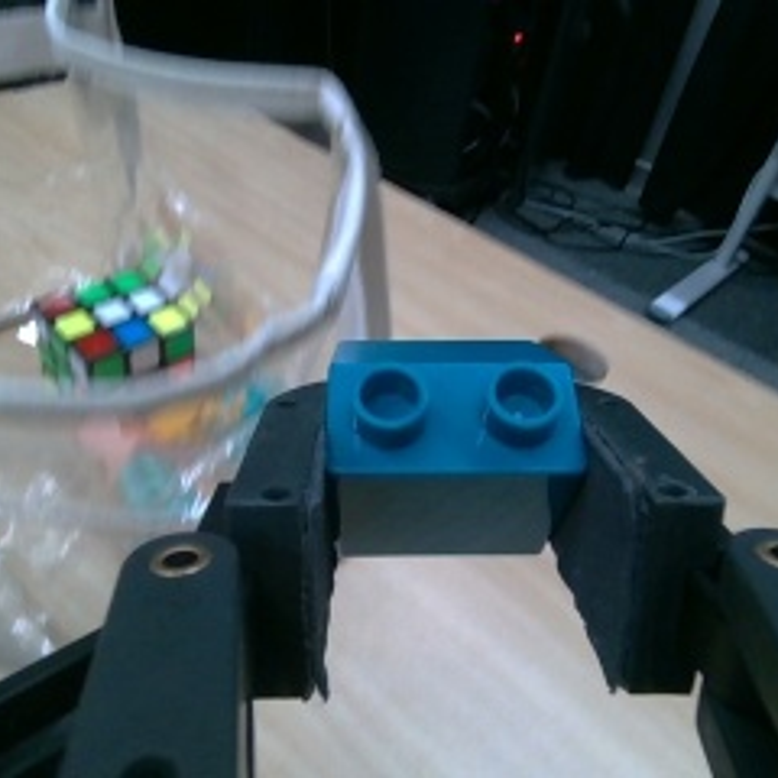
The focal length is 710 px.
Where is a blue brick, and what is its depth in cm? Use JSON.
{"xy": [455, 448], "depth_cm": 8.5}
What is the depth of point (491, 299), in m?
0.500
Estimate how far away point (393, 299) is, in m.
0.481
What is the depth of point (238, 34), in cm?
166.9
